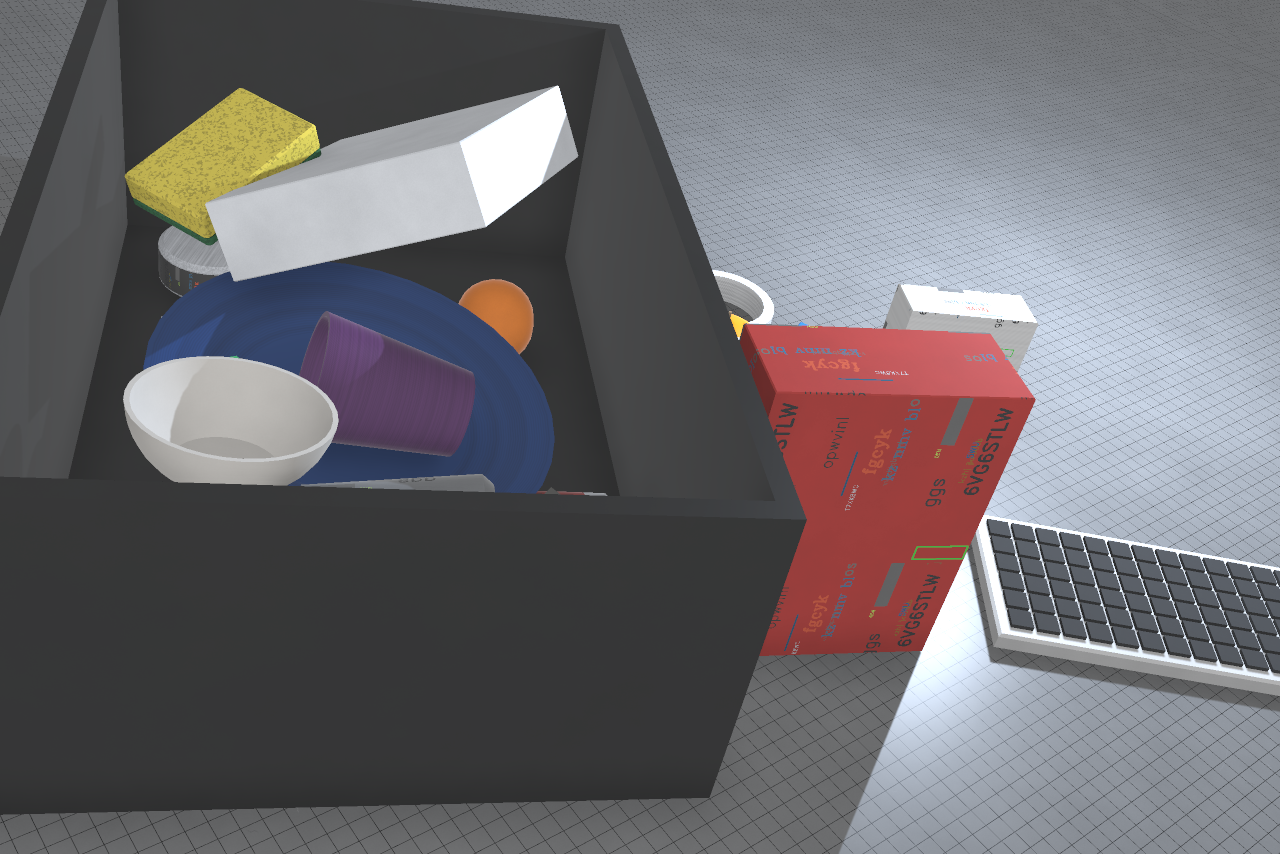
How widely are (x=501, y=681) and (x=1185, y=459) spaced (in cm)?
72.5

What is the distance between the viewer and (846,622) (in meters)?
0.90

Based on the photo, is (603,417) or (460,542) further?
(603,417)

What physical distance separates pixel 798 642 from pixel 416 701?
29.1 cm

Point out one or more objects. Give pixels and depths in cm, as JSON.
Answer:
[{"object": "cup", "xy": [388, 389], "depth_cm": 83.2}]

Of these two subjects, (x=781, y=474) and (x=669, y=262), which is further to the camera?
(x=669, y=262)

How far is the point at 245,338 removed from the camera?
2.967ft

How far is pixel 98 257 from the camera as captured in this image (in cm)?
99.6

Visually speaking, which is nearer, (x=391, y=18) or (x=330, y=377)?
(x=330, y=377)

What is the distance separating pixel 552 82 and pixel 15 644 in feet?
2.19

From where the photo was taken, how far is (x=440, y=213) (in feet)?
2.81

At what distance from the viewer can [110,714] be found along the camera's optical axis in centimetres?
67.5

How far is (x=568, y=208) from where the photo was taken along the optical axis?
1.21 m

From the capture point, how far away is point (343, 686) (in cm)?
69.0

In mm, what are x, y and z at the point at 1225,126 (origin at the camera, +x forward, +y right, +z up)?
(1835, 782, 401)

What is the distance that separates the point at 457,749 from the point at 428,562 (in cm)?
14.1

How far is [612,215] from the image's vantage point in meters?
1.06

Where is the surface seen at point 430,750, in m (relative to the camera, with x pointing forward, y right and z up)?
(0.733, -0.112, -0.173)
